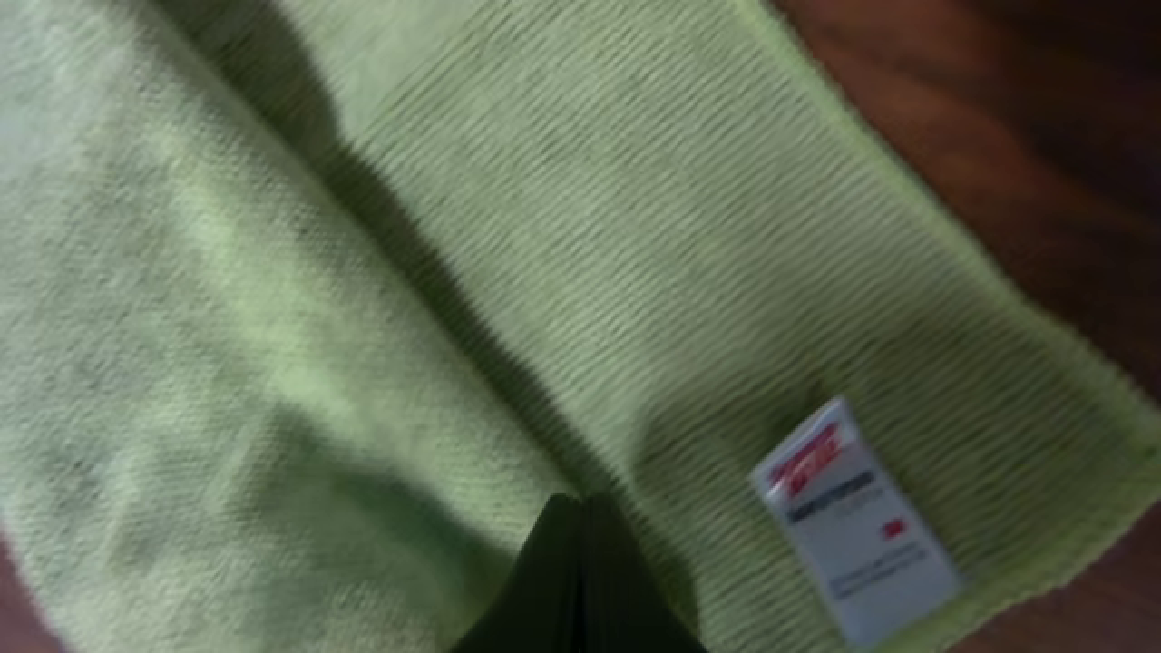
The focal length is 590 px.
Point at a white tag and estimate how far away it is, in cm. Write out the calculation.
Position in the image: (873, 554)
Opposite edges: (796, 430), (911, 621)
Size in the image = sqrt((911 - 796)^2 + (621 - 430)^2) = 223 px
Physical size ≈ 4.0 cm
Distance from the camera = focal length * physical size / size in the image = 590 * 4.0 / 223 = 10.6 cm
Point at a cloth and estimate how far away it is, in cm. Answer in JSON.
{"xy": [458, 256], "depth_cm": 12.2}
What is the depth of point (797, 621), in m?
0.111
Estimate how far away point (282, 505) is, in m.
0.123
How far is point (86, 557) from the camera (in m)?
0.130
